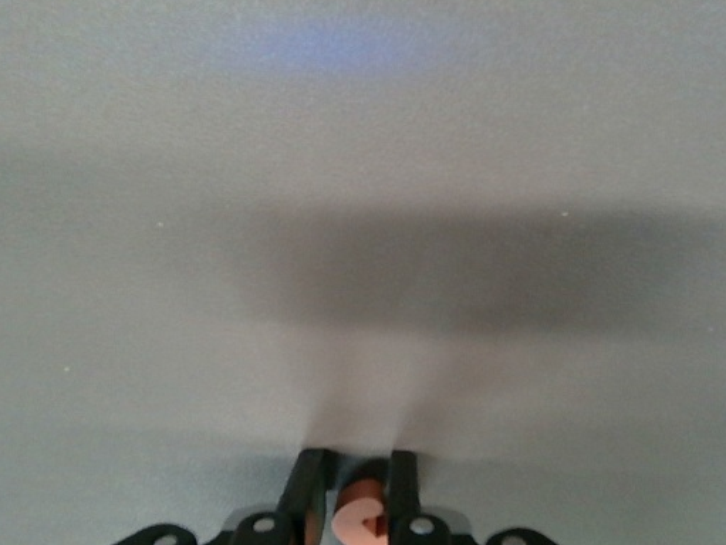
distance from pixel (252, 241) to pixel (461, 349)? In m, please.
0.059 meters

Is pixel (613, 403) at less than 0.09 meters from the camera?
nope

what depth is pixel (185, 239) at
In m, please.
0.138 meters

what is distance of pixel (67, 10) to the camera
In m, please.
0.123 meters

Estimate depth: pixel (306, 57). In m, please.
0.121 meters

